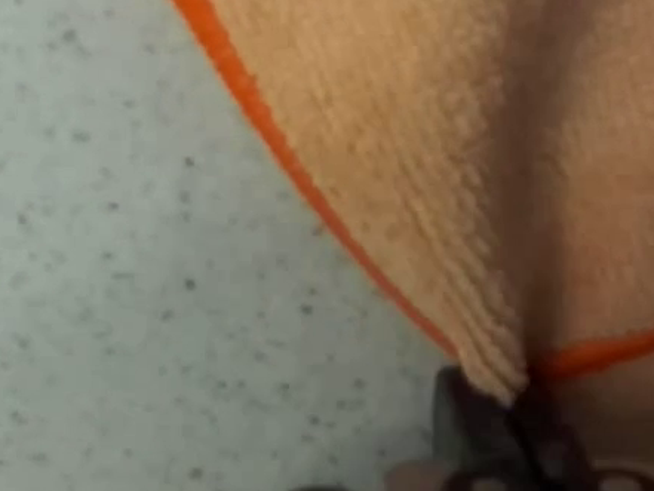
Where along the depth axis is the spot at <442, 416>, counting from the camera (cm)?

Approximately 15.8 cm.

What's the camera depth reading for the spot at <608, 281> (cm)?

Approximately 16.3 cm.

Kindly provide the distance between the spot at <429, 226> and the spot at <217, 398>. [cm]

Approximately 4.7 cm.

